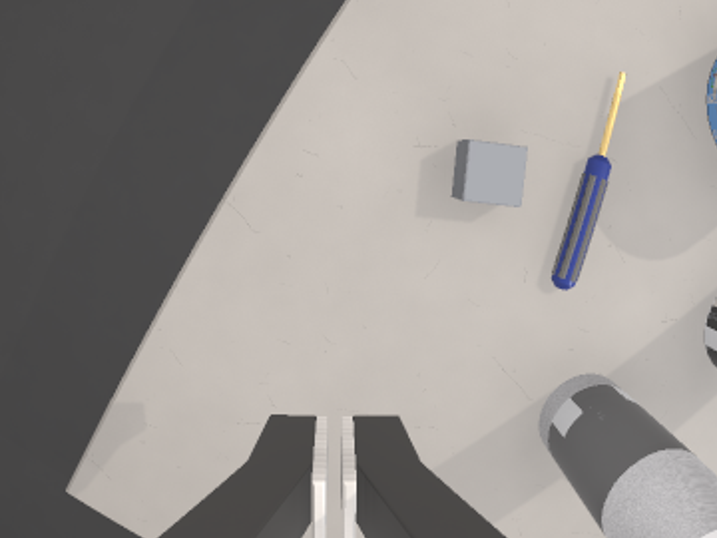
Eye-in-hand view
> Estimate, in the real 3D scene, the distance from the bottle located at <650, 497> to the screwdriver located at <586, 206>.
I get 12.5 centimetres.
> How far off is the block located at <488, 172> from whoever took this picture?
About 23.4 centimetres from the camera.
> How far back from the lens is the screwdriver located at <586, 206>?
Maybe 25.1 centimetres.
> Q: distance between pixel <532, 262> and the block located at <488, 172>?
Roughly 5.5 centimetres in a straight line.
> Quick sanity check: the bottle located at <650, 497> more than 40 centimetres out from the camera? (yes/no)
no
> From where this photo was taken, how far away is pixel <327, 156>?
I'd say 25.4 centimetres.
